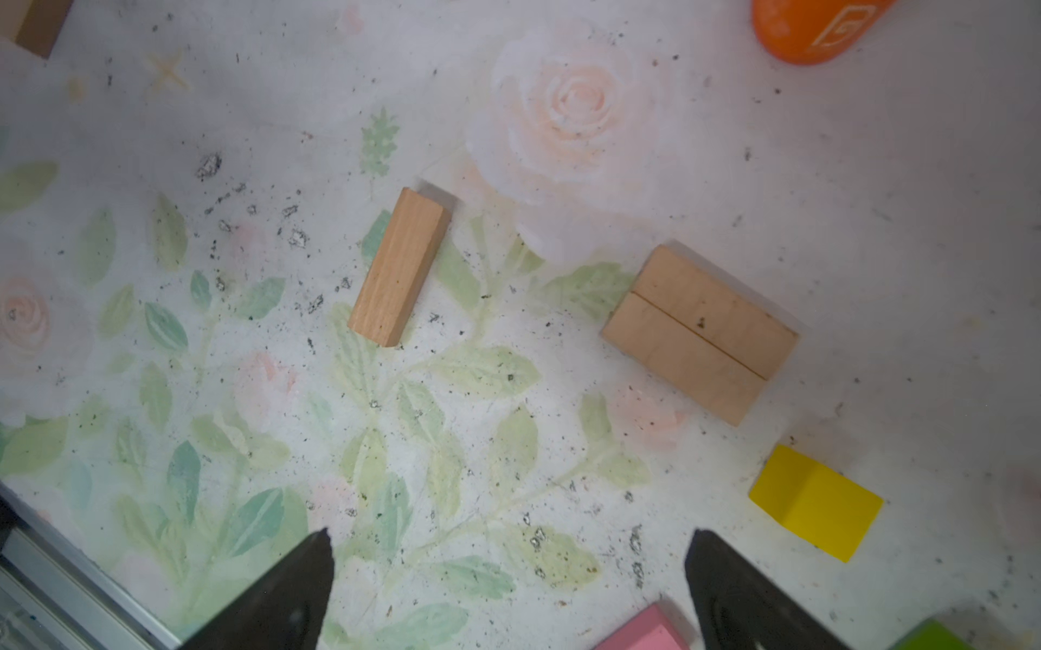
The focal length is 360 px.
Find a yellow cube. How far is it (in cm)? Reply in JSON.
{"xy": [815, 502], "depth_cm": 15.4}
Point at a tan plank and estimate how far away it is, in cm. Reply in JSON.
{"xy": [417, 226], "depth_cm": 18.7}
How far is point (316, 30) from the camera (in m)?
0.205
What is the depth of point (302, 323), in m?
0.212
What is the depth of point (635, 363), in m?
0.189
